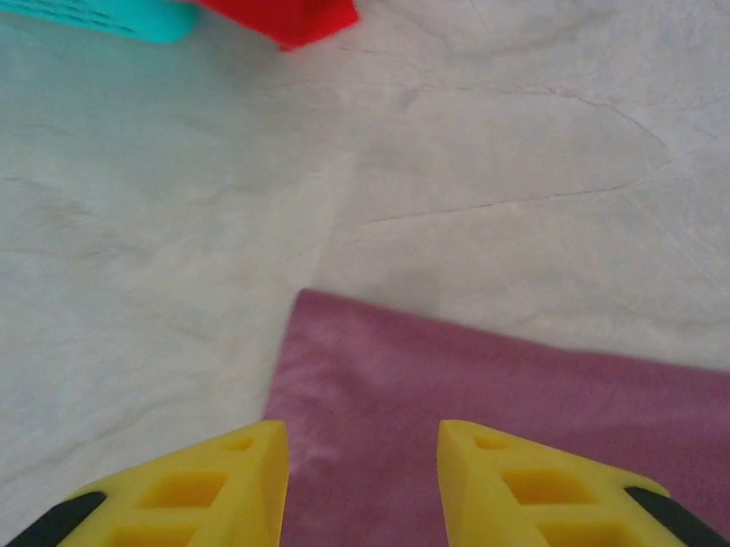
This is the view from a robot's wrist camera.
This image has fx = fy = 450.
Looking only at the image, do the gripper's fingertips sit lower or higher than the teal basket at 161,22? lower
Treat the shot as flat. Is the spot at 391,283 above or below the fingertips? above
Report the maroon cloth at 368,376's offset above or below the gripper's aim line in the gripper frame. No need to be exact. down by 4 centimeters
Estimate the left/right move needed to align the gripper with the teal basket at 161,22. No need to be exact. left by 7 centimeters
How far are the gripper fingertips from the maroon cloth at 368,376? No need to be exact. 8 centimeters
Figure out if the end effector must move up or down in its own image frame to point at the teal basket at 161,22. up
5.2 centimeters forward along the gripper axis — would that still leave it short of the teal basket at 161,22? yes
